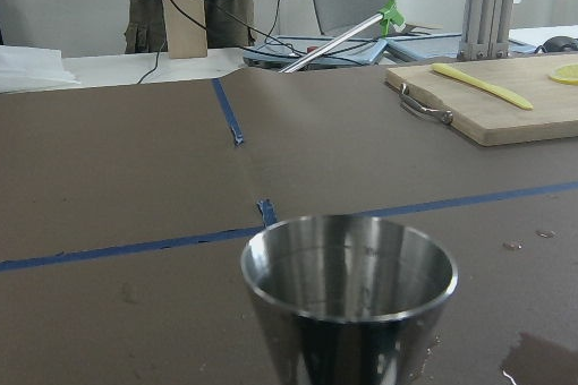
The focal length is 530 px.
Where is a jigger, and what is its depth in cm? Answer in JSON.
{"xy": [349, 290], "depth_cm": 19.7}
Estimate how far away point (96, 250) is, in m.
0.337
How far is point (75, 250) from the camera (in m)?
0.337
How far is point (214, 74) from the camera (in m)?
1.155
